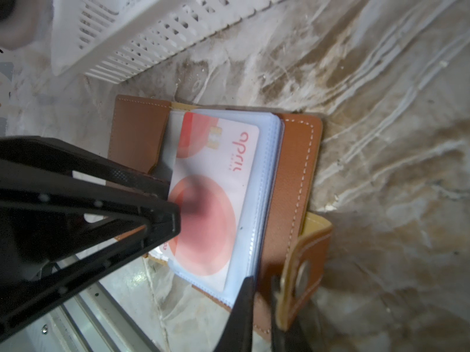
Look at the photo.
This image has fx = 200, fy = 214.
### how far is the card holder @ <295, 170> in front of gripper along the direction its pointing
0.8 in.

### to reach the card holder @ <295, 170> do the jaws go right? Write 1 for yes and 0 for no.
1

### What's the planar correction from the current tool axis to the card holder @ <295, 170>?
0.7 in right, 1.9 in up.

